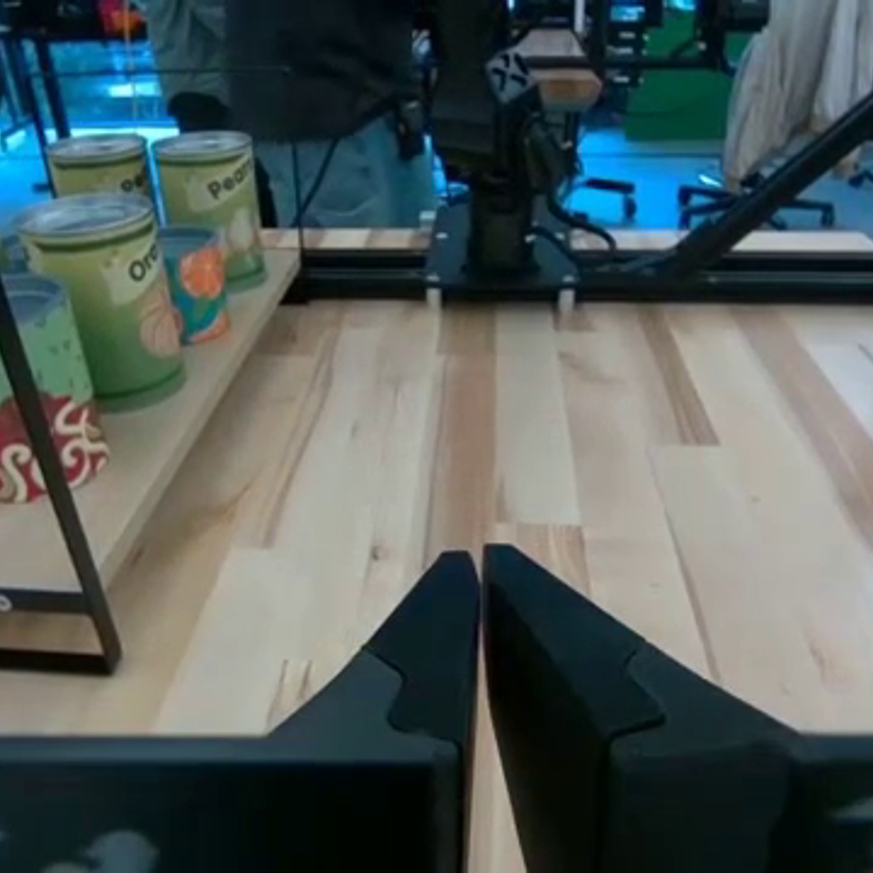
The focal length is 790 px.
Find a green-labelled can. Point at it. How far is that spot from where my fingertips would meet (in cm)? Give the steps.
Where the fingertips would meet: at (473, 581), depth ≈ 11.0 cm
Green-labelled can: at (98, 166), depth ≈ 48.1 cm
Ahead = object depth - fingertip depth = 48.1 - 11.0 = 37.1 cm
Right of the fingertips ≈ -19.6 cm
Down from the fingertips ≈ -19.0 cm
Distance = sqrt(ahead^2 + right^2 + down^2) = sqrt(37.1^2 + (-19.6)^2 + (-19.0)^2) = 46.1 cm
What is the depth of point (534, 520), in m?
0.409
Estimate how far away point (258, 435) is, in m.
0.485
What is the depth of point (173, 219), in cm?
51.7
